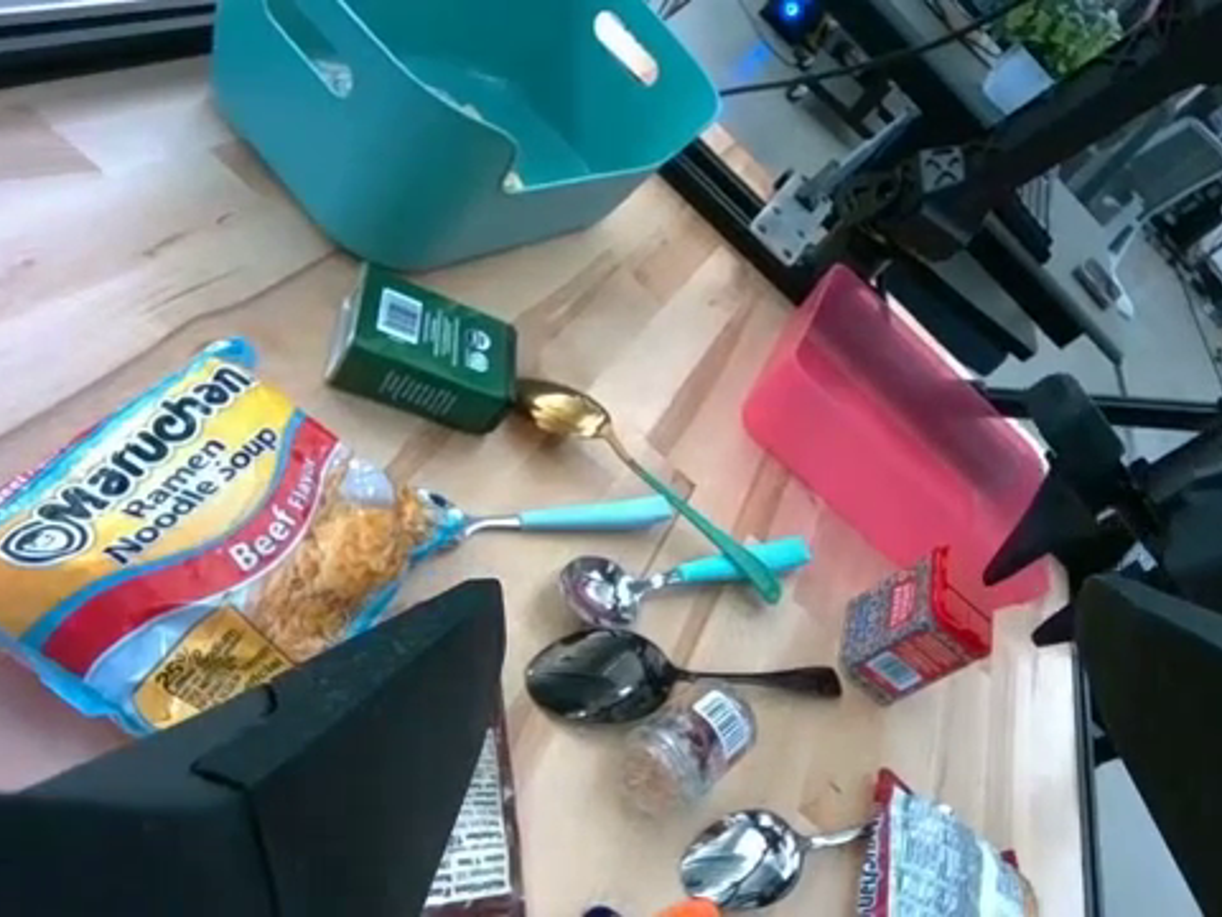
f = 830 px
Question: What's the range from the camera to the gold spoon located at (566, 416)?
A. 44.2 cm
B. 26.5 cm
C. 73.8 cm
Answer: A

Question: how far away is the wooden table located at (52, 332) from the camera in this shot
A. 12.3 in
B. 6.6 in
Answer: A

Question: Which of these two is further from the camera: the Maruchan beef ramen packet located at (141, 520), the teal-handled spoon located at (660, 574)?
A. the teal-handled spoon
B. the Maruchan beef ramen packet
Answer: A

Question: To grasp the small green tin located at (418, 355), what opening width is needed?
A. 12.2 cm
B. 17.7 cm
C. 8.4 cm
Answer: C

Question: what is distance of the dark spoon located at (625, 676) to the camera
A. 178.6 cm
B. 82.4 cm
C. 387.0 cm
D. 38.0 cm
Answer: D

